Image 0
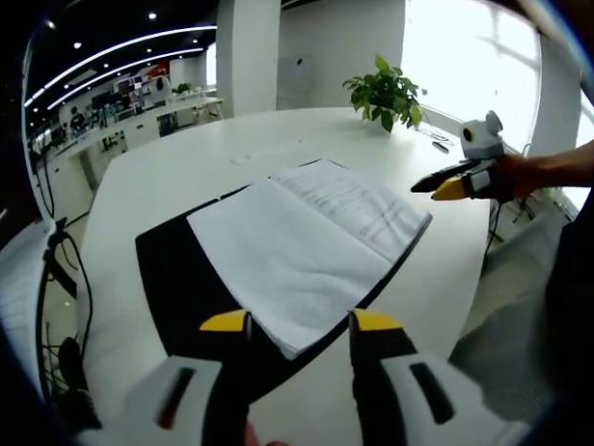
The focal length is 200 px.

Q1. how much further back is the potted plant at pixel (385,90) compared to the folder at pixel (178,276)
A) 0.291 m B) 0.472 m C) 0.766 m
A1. B

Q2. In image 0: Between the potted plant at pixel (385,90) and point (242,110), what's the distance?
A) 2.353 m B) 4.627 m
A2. A

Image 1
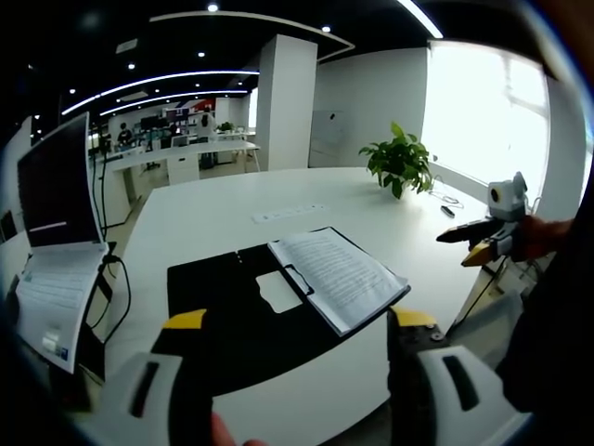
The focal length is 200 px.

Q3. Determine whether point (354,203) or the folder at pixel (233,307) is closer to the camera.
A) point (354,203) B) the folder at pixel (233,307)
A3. B

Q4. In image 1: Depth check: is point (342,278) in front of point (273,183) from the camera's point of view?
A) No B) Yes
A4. B

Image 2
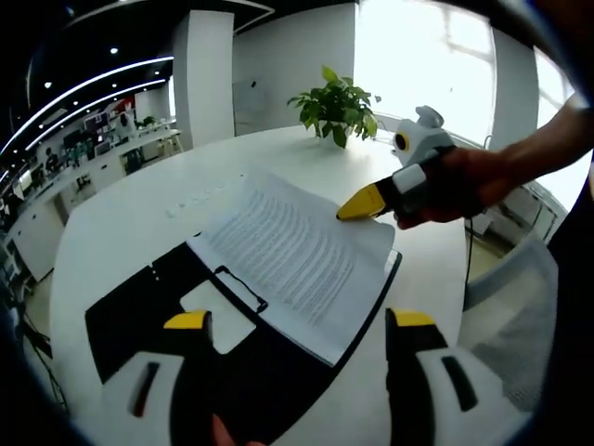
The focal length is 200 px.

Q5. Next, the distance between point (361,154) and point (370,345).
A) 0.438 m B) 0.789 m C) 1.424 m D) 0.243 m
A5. B

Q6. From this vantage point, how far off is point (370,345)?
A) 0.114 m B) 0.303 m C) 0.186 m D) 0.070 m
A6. C

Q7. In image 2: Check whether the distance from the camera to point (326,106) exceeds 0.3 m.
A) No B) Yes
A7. B

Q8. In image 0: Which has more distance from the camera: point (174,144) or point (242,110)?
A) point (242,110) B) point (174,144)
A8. A

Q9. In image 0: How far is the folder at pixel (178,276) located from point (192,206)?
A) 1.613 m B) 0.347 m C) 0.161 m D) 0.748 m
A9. C

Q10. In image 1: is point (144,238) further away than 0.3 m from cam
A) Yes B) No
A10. A

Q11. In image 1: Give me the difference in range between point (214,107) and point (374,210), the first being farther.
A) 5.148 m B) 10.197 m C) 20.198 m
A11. A

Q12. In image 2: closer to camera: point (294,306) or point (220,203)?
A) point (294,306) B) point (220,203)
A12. A

